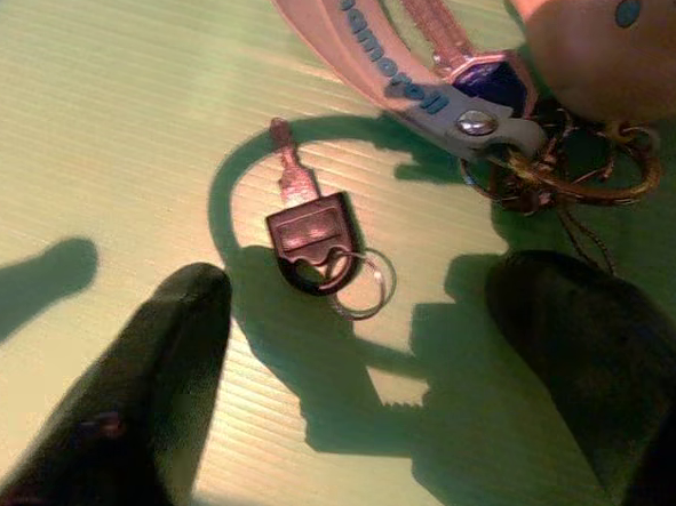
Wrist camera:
Compute the norm of the vector from the spot at (363, 505) to the blue-headed key @ (474, 75).
[1] 228 millimeters
[2] 107 millimeters
[3] 50 millimeters
[4] 24 millimeters
Answer:
2
From where this photo was taken, how far away is the pale strap @ (373, 53)?
[1] 102 millimeters
[2] 50 millimeters
Answer:
1
How far do you reckon the black-headed key @ (305, 227) is from the spot at (26, 274)?
[1] 18 millimeters
[2] 38 millimeters
[3] 82 millimeters
Answer:
3
Please determine how far apart the spot at (246, 118) and the pale strap @ (373, 53) are.
[1] 177 millimeters
[2] 61 millimeters
[3] 36 millimeters
[4] 104 millimeters
Answer:
3
Could you check if the blue-headed key @ (474, 75) is closer to the camera than 190 millimeters?
[1] No
[2] Yes
Answer:
2
From the camera, how far is the black-headed key @ (305, 227)?
[1] 217 millimeters
[2] 59 millimeters
[3] 113 millimeters
Answer:
3
From this vantage point, how far off is the spot at (519, 276)?
[1] 368 millimeters
[2] 95 millimeters
[3] 187 millimeters
[4] 48 millimeters
Answer:
2
